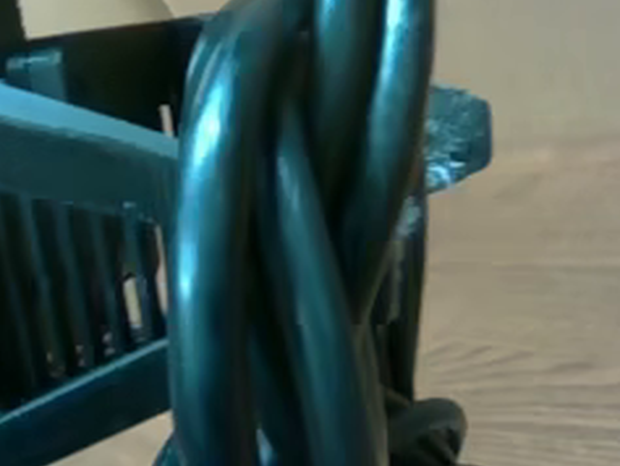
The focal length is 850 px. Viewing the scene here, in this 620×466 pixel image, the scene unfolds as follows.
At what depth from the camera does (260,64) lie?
78 millimetres

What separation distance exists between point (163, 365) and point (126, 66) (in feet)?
0.32

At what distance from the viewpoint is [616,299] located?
1.984ft

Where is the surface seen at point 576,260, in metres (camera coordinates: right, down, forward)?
(0.194, 0.022, 0.661)

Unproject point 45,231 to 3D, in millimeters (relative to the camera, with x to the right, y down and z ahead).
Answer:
(-36, 0, 112)

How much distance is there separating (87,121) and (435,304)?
61.4 cm

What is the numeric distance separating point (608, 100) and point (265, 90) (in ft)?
2.39

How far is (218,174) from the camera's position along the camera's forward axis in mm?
75

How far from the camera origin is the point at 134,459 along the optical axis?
74.9cm

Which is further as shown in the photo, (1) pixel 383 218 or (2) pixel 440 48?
(2) pixel 440 48

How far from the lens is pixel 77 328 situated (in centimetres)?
11.5

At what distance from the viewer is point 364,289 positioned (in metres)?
0.09

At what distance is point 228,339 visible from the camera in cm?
7.7

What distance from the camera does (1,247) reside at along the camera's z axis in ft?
0.36

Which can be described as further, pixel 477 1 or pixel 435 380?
pixel 477 1

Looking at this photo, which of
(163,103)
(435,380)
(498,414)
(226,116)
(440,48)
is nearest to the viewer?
(226,116)

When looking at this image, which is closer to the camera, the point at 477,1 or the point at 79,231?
the point at 79,231

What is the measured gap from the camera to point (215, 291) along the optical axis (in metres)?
0.08

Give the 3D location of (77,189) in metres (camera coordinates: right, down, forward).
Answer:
(-0.029, -0.005, 0.104)

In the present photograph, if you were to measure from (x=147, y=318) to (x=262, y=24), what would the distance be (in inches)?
1.90

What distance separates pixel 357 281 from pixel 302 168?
0.043ft

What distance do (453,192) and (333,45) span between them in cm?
76.6

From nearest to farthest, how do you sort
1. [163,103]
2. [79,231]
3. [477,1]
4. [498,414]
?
[79,231], [163,103], [498,414], [477,1]
